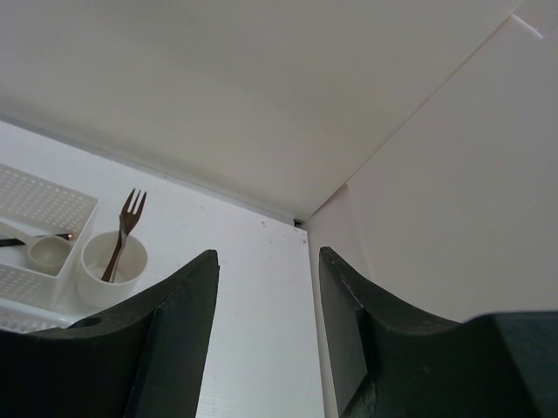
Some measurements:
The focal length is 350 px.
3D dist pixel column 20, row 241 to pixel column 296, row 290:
43.7 centimeters
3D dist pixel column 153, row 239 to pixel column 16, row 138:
26.3 centimeters
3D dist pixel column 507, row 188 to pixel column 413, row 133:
20.2 centimeters
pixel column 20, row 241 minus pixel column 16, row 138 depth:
-9.3 centimeters
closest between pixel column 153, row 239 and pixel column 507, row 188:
pixel column 507, row 188
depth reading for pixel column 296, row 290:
65.2 centimeters
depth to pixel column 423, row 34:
48.3 centimeters
